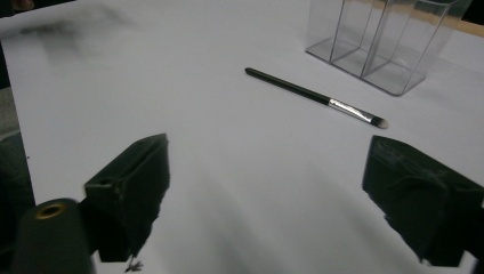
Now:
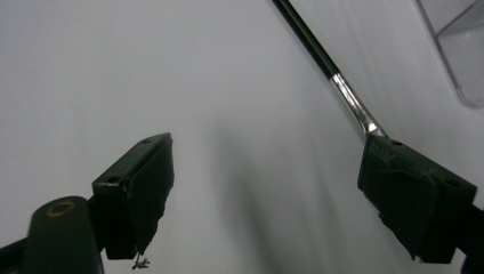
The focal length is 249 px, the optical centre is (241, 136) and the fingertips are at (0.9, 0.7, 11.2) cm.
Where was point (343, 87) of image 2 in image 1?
[340, 104]
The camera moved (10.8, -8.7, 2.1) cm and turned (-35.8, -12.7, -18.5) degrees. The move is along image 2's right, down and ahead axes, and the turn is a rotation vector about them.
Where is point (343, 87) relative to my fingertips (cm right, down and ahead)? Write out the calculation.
In image 1: (340, 104)
Lens distortion: small
Without the rotation = (340, 104) rotated by (35.8, 12.7, 18.5) degrees = (500, -46)
Disparity in x = 500 - 343 = 157 px
Pixels from centre = 500 - 241 = 259 px
Depth = (focal length · move right - pixels from centre · move ahead) / disparity = (249 · 10.8 - 259 · 2.1) / 157 = (2689.2 - 543.9) / 157 = 2145.3 / 157 = 13.7 cm
Right of the camera = (x - centre x) · depth / focal length = (343 - 241) · 13.7 / 249 = 5.6 cm
Down from the camera = (y - centre y) · depth / focal length = (87 - 136) · 13.7 / 249 = -2.7 cm
From the fingertips = (right, down, depth) - fingertips = (5.6, -2.7, 13.7) - (0.9, 0.7, 11.2) = (4.7, -3.4, 2.5) cm
Is that point where the fingertips would close? no
